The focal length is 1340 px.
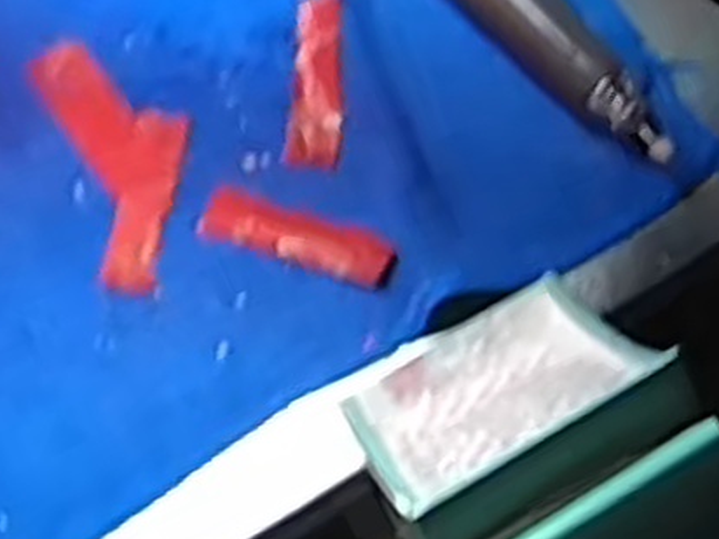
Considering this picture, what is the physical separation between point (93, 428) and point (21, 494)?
2.6cm

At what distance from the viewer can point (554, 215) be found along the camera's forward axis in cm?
40.0

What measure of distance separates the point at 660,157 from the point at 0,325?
203mm

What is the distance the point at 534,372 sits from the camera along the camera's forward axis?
14.58 inches

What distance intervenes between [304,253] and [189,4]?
100mm

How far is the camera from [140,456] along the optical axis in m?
0.39

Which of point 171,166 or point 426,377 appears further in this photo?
point 171,166

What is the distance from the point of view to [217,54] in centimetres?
43.9

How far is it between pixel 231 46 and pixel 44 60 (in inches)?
2.32

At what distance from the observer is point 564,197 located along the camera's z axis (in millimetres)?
403

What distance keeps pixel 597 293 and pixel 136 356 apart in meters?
0.14

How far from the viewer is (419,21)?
17.22 inches

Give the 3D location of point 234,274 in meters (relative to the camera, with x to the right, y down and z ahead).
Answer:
(-0.037, 0.002, 0.410)

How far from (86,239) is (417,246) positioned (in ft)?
0.33

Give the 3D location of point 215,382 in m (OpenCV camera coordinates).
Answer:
(-0.041, 0.033, 0.399)

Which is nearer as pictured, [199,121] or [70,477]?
[70,477]

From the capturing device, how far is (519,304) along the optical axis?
390mm

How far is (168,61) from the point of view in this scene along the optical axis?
440 mm

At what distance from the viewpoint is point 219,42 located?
1.447 feet

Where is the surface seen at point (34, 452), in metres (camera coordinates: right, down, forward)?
(-0.091, 0.052, 0.396)

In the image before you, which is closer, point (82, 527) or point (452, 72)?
point (82, 527)
